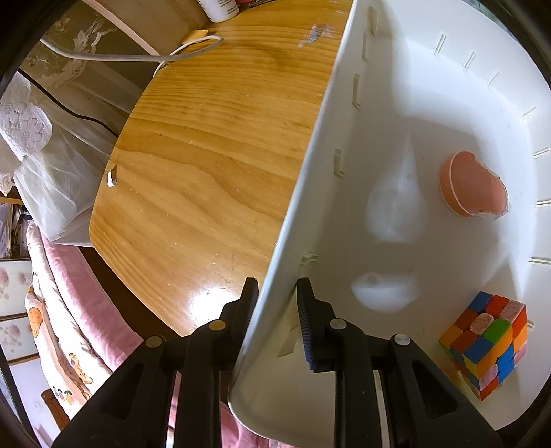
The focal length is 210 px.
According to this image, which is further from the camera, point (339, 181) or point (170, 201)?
point (170, 201)

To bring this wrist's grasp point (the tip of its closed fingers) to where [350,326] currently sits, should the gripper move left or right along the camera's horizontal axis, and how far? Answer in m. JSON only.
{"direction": "right", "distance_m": 0.030}

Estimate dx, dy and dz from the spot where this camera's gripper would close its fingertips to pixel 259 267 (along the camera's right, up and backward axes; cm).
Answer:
(-1.2, 0.7, -2.3)

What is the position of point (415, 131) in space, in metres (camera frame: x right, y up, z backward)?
(0.113, 0.081, -0.131)

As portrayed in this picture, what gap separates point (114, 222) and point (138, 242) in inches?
2.13

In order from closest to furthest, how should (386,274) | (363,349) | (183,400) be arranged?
(183,400) < (363,349) < (386,274)

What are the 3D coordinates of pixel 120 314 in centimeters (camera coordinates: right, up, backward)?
(-71.6, -38.6, -72.7)

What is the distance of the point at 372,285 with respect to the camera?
135 millimetres

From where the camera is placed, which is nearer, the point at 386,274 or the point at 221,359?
the point at 221,359

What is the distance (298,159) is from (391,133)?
0.08 metres

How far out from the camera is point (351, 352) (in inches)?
2.40

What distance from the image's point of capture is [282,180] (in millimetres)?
152

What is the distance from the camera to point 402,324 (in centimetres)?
12.8

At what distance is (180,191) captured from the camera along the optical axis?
0.17 meters

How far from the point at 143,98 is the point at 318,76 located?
215 mm

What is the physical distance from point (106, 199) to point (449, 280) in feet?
1.19

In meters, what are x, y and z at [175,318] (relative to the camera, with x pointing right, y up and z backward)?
(-0.094, -0.083, -0.171)

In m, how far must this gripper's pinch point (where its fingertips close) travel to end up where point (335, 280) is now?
0.04

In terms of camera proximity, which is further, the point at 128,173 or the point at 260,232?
the point at 128,173

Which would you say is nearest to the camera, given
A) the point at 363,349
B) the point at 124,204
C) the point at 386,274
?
the point at 363,349

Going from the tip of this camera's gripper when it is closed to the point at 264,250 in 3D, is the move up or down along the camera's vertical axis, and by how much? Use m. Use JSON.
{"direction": "up", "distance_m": 0.020}

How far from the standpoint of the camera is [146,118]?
188 millimetres

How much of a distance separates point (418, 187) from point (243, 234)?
0.14 meters

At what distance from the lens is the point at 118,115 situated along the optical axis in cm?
23.8

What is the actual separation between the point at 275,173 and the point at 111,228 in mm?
202

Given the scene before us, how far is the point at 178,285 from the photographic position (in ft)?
0.56

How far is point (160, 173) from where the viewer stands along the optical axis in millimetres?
177
